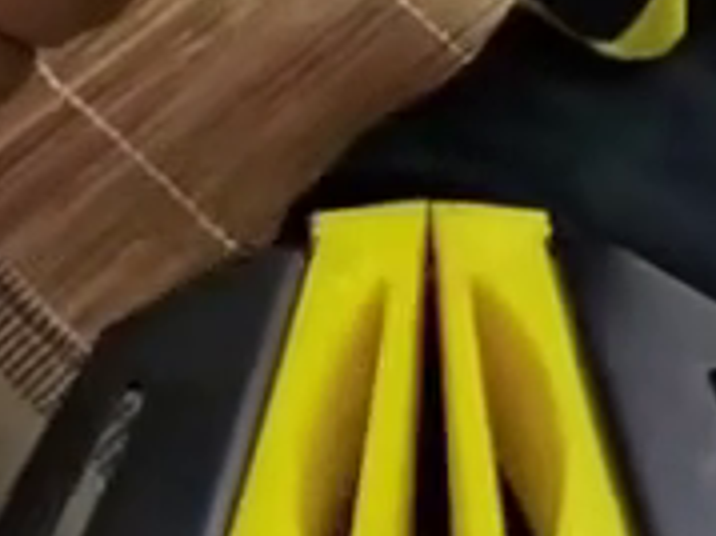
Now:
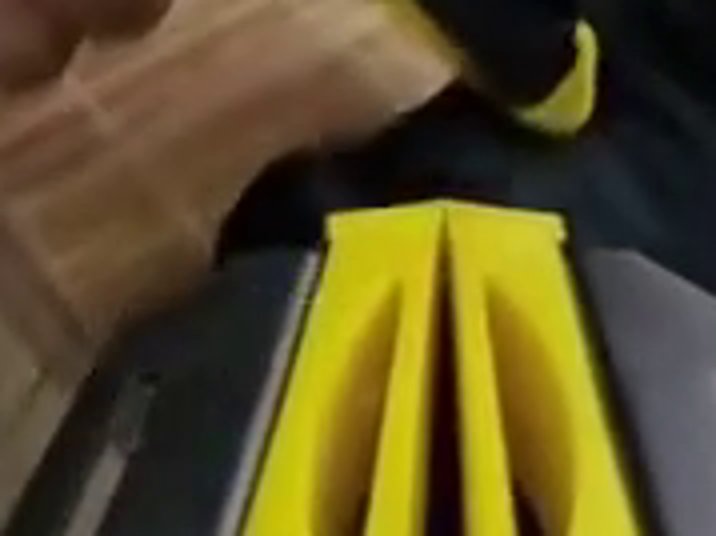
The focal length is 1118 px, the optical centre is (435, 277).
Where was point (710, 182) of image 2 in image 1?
out of view
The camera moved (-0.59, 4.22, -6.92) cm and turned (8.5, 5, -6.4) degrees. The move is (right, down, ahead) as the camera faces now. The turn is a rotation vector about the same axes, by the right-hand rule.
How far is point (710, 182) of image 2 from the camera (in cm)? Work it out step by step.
In image 1: out of view, so can't triangulate
Depth ~ 39.8 cm
